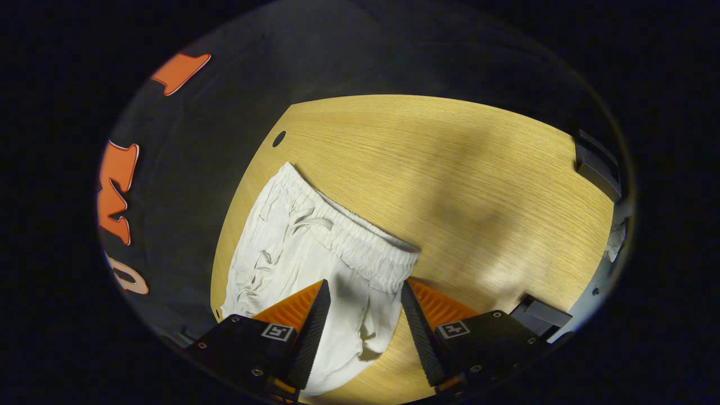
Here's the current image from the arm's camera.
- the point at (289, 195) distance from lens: 25.6 cm.
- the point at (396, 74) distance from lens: 45.2 cm.
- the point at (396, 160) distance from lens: 19.3 cm.
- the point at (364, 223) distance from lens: 18.5 cm.
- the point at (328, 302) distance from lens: 12.9 cm.
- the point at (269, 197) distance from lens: 29.3 cm.
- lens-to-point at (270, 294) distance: 21.9 cm.
